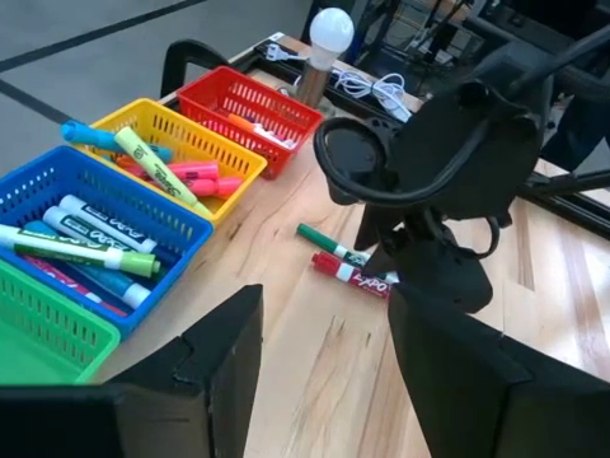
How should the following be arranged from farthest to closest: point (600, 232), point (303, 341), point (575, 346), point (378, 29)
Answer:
point (378, 29)
point (600, 232)
point (575, 346)
point (303, 341)

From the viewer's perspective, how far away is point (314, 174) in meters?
0.53

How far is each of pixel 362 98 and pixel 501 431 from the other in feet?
2.25

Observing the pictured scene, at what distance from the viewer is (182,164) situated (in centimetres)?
41.0

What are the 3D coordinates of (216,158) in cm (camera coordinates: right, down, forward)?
(-9.4, -7.5, 43.6)

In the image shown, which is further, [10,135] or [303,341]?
[10,135]

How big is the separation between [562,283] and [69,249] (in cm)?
56.6

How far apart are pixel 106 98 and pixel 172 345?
214.5 centimetres

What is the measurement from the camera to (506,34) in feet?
0.68

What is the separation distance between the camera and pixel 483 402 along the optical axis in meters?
0.07

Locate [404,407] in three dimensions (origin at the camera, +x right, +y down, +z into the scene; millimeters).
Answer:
(83, 149, 343)

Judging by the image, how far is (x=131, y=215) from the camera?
35.6 centimetres

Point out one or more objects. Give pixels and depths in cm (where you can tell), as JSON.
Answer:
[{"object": "yellow bin", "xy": [173, 155]}, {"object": "blue bin", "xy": [74, 235], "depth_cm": 33.3}]

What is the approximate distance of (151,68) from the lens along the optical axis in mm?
2214

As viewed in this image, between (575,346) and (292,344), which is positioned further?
(575,346)

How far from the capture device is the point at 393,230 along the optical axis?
0.32 meters

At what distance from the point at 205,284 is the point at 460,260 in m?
0.21

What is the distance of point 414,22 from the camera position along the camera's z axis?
2992 millimetres
